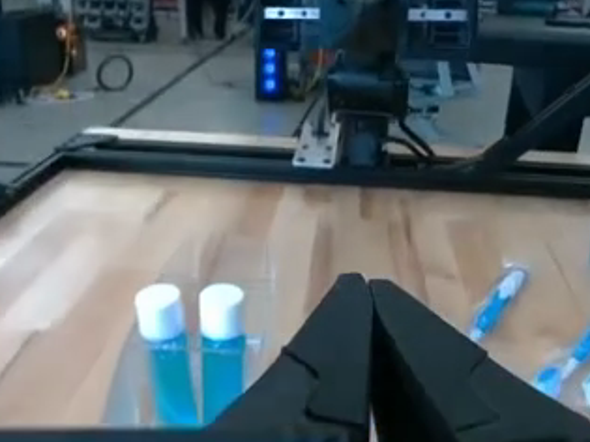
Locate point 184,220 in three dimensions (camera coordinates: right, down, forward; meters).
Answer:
(-0.103, -0.001, 0.571)

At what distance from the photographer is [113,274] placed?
0.47 metres

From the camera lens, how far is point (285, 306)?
1.449 feet

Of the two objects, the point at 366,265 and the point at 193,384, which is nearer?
the point at 193,384

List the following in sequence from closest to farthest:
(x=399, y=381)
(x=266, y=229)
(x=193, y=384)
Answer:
(x=399, y=381) < (x=193, y=384) < (x=266, y=229)

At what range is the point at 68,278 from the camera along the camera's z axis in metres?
0.47

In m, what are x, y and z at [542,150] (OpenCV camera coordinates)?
(0.303, -0.086, 0.731)

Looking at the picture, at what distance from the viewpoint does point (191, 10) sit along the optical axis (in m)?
4.27

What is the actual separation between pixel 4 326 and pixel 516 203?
0.50 meters

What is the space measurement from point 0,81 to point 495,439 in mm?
3924

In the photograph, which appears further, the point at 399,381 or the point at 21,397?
the point at 21,397

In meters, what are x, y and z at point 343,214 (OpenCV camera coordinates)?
(0.049, -0.007, 0.602)

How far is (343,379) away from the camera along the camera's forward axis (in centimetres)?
6.9

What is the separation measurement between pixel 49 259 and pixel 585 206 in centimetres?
53.7

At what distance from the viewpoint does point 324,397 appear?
2.55 inches

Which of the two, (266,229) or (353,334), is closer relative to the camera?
(353,334)

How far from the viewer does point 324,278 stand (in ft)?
1.59

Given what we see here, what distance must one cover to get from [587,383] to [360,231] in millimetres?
247

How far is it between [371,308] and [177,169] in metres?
0.61

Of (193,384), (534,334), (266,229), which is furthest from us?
(266,229)

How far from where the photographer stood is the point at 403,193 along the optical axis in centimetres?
65.9

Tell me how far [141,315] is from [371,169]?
429 mm

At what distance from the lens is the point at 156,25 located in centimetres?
435.0
